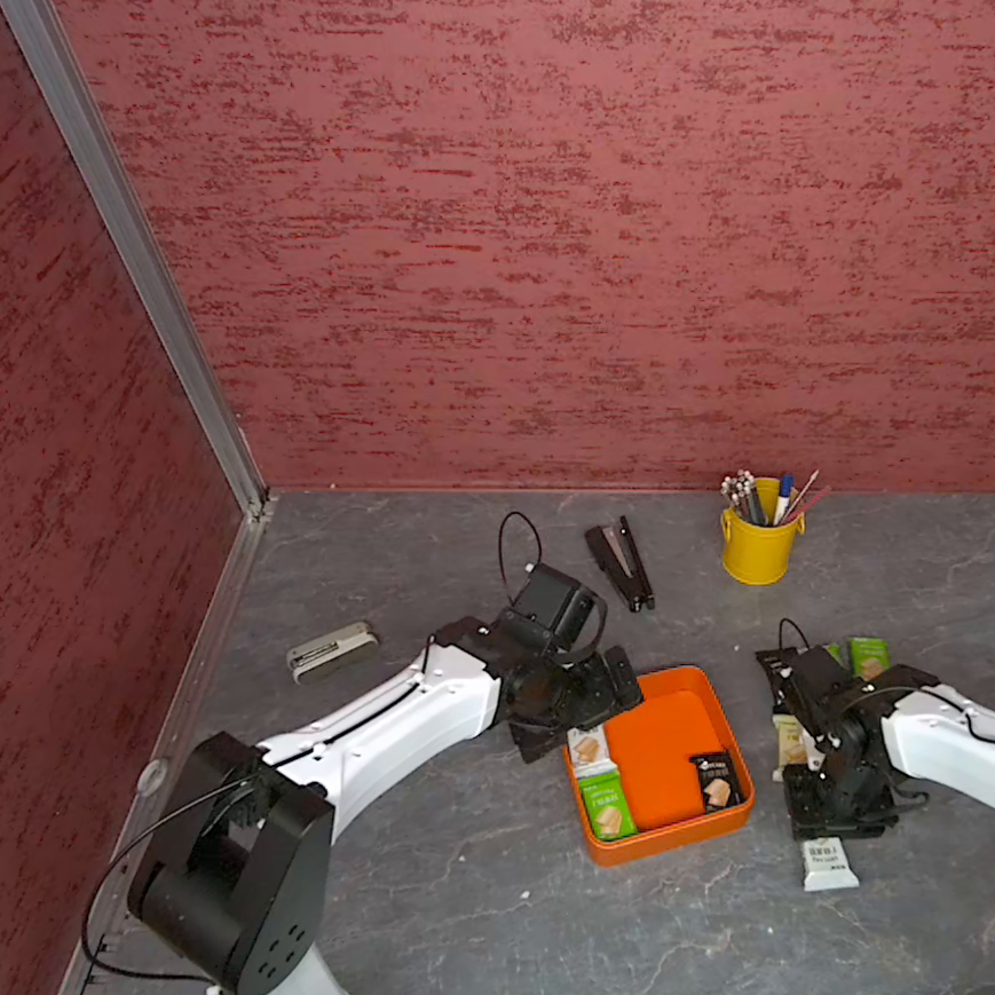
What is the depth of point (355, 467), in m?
1.237
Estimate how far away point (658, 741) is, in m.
0.959
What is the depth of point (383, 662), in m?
1.057
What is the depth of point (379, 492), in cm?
123.8
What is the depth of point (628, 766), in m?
0.947
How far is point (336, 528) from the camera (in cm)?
120.2
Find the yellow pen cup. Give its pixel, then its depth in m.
(757, 554), 1.113 m
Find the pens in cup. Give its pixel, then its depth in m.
(776, 498), 1.097 m
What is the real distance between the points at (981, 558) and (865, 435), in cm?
23.8
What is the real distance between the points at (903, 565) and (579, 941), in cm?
66.5
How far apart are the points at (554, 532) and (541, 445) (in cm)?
12.9
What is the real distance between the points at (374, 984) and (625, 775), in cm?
33.3
